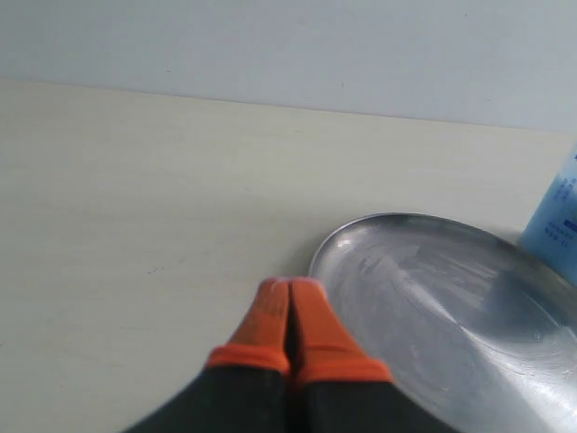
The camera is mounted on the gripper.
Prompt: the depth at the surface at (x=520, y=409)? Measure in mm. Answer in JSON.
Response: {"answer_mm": 318}

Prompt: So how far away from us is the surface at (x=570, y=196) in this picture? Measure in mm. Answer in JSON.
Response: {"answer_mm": 418}

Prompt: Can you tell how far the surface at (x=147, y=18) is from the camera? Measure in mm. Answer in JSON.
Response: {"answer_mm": 571}

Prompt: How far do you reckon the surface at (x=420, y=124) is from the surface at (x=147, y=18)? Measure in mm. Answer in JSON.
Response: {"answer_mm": 419}

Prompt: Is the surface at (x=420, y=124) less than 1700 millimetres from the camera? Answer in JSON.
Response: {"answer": true}

